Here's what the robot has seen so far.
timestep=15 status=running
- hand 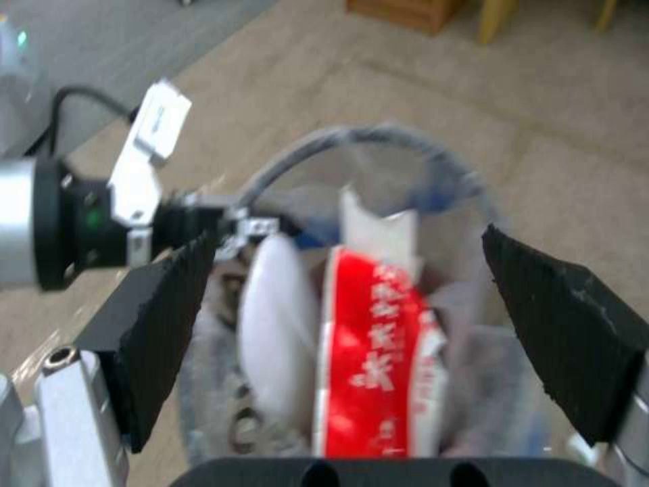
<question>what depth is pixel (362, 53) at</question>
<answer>approx. 116.4 cm</answer>
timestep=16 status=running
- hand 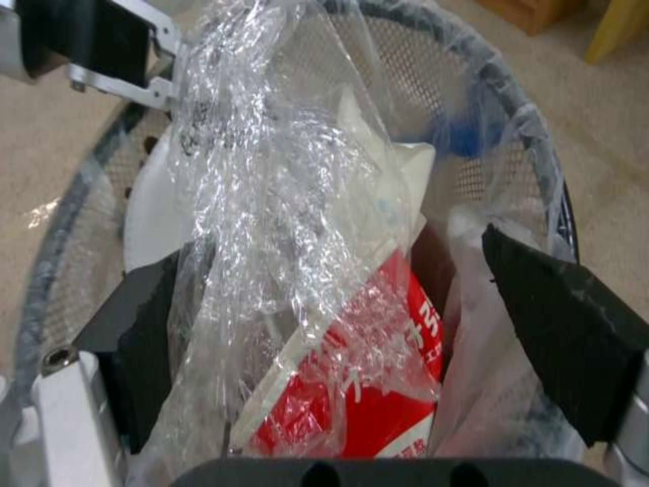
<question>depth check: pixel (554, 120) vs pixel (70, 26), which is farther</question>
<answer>pixel (554, 120)</answer>
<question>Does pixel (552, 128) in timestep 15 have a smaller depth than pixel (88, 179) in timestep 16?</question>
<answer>no</answer>
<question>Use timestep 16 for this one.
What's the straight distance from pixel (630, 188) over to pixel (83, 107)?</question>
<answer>approx. 128.2 cm</answer>
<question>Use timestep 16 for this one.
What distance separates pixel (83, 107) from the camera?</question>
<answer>approx. 83.9 cm</answer>
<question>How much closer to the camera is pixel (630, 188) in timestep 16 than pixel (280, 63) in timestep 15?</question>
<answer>52.3 cm</answer>
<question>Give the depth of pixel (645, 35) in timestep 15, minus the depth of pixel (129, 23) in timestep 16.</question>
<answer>86.6 cm</answer>
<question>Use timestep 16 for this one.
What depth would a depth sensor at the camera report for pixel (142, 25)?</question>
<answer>approx. 16.1 cm</answer>
